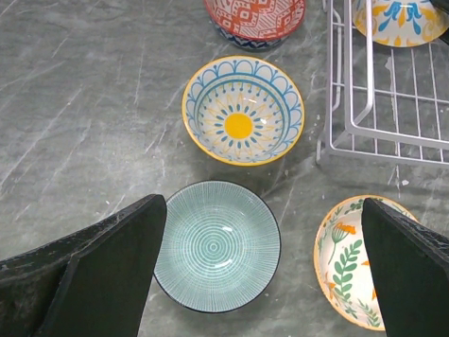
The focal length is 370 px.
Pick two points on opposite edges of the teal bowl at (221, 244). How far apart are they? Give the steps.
Real size ≈ 11.1 cm
Opposite edges: (208, 312), (232, 182)
Size in the image = √((232 − 208)² + (312 − 182)²) = 132 px
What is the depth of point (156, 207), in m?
0.137
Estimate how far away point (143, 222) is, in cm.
12.3
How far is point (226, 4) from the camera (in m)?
0.454
